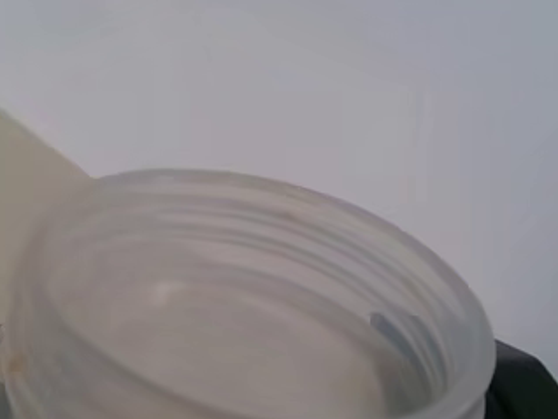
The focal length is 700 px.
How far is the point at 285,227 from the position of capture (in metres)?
0.083

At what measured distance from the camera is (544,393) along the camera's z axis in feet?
0.242

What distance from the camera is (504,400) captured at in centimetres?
7.4

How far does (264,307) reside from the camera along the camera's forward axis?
0.082 m

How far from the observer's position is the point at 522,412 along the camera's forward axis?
0.235 feet

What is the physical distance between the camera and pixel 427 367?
0.080 m

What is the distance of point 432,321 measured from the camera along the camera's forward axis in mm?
83

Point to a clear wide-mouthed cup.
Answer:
(236, 376)
